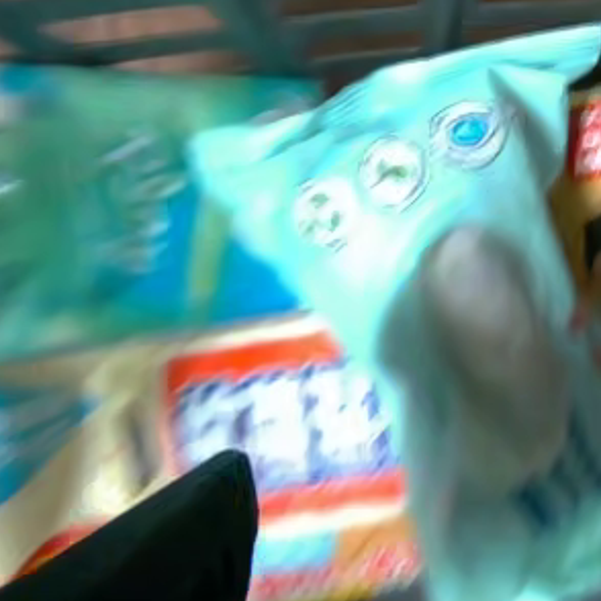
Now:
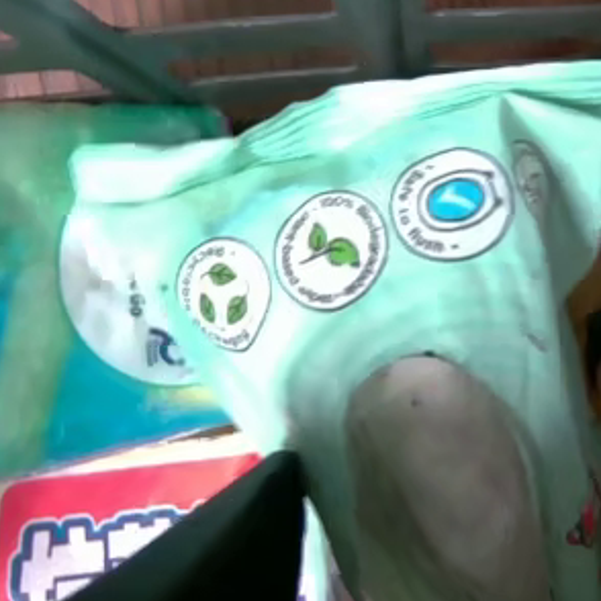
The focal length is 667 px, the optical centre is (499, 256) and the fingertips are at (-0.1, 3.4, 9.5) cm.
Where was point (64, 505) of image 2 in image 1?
[210, 369]
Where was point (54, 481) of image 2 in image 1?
[203, 352]
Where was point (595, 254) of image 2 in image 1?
[563, 161]
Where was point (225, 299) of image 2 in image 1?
[324, 215]
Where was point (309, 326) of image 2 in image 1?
[384, 224]
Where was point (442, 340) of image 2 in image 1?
[470, 220]
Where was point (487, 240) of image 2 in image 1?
[492, 154]
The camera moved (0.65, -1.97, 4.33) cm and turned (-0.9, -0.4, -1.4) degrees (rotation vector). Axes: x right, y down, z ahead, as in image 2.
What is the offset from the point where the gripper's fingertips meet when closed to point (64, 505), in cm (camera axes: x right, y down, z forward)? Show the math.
Match in image 1: (210, 369)
Lens distortion: small
With the camera's turn undone = (210, 369) rotated by (0.9, 0.4, 1.4) degrees = (214, 351)
Shift in y = 351 - 505 = -154 px
Pixels from centre = 351 - 256 = 95 px
Depth = (focal length * move down - pixels from centre * move ahead) / shift = (667 * (-1.97) - 95 * 4.33) / (-154) = (-1313.99 - 411.35) / (-154) = -1725.34 / (-154) = 11.2 cm
Right of the camera = (x - centre x) * depth / focal length = (64 - 499) * 11.2 / 667 = -7.3 cm
Down from the camera = (y - centre y) * depth / focal length = (505 - 256) * 11.2 / 667 = 4.2 cm
From the fingertips = (right, down, depth) - fingertips = (-7.3, 4.2, 11.2) - (-0.1, 3.4, 9.5) = (-7.2, 0.8, 1.7) cm
If I closed now, would that point be between the fingertips? no
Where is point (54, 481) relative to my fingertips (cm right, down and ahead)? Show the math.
Match in image 1: (203, 352)
Lens distortion: small
With the camera's turn undone = (203, 352) rotated by (0.9, 0.4, 1.4) degrees = (207, 334)
Shift in x = 207 - 54 = 153 px
Pixels from centre = 207 - 499 = -292 px
Depth = (focal length * move right - pixels from centre * move ahead) / shift = (667 * 0.65 - (-292) * 4.33) / 153 = (433.55 - (-1264.36)) / 153 = 1697.91 / 153 = 11.1 cm
Right of the camera ~ -7.6 cm
Down from the camera ~ 3.8 cm
From the fingertips = (right, down, depth) - fingertips = (-7.6, 3.8, 11.1) - (-0.1, 3.4, 9.5) = (-7.5, 0.4, 1.6) cm
If I closed now, would that point be between the fingertips? no
